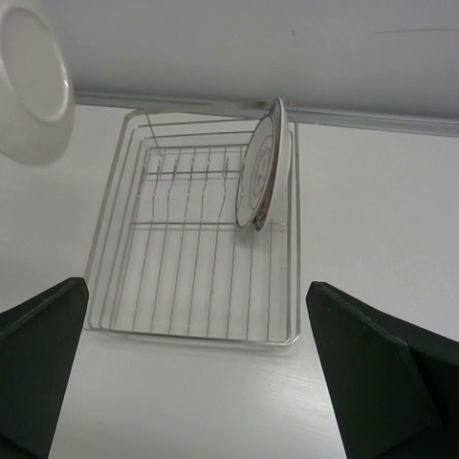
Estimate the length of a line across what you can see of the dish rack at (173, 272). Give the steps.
True size ≈ 37.1 cm
Edge pixels: (98, 224), (298, 224)
Size in the image = 298 - 98 = 200 px
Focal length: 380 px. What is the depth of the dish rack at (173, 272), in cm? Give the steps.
Depth = focal length · true size / size in the image = 380 · 37.1 / 200 = 70.5 cm
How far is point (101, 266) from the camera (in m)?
0.68
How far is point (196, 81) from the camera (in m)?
0.81
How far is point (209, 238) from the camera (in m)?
0.66
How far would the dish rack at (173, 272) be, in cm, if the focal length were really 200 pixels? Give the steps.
Depth = focal length · true size / size in the image = 200 · 37.1 / 200 = 37.1 cm
